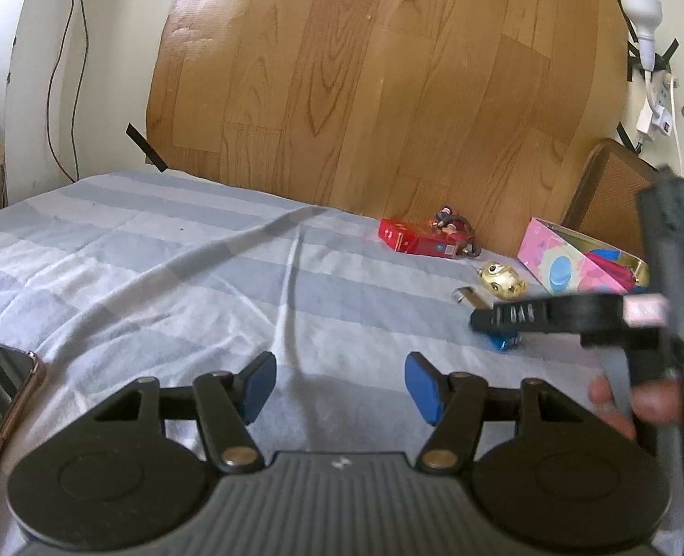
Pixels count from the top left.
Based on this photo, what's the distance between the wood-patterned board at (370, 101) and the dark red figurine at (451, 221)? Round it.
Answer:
20 centimeters
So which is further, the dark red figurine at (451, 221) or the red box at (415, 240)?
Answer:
the dark red figurine
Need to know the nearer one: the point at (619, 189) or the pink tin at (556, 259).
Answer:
the pink tin at (556, 259)
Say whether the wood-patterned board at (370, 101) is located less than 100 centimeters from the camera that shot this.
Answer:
yep
